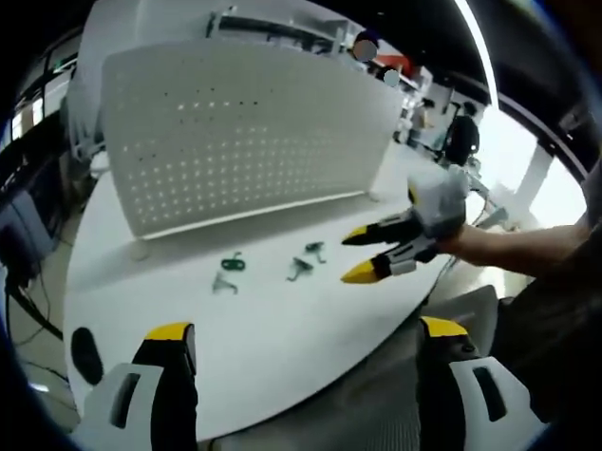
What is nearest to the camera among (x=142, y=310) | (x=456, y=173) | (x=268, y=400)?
(x=456, y=173)

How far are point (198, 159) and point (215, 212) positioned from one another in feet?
0.423

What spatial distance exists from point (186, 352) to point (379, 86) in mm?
584

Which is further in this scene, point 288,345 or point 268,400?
point 288,345

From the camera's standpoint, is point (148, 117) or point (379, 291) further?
point (379, 291)

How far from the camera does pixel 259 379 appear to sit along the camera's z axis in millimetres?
214

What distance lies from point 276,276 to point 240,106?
30.8cm

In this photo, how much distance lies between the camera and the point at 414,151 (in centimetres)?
164.5

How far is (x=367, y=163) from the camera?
57.9 centimetres

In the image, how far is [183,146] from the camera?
0.283 meters

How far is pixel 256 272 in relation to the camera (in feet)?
1.160

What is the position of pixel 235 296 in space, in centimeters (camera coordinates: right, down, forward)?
(-10.8, 11.7, 30.7)

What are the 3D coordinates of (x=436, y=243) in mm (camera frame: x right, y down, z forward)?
(164, 21, 204)

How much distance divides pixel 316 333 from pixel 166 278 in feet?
0.906

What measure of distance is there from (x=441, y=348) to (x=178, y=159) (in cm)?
39.8

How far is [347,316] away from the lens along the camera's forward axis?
1.040 ft

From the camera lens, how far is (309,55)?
0.903 ft

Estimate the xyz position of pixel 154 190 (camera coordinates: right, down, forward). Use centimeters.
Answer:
(-26.9, -6.6, 29.6)

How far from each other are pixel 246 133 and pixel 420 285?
49.2 cm

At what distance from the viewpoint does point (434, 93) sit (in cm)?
344.3

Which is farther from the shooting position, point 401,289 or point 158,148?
point 401,289

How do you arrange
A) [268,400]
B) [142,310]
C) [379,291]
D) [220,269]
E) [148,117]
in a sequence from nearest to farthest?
[268,400] < [148,117] < [142,310] < [220,269] < [379,291]

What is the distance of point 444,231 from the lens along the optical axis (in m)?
0.196
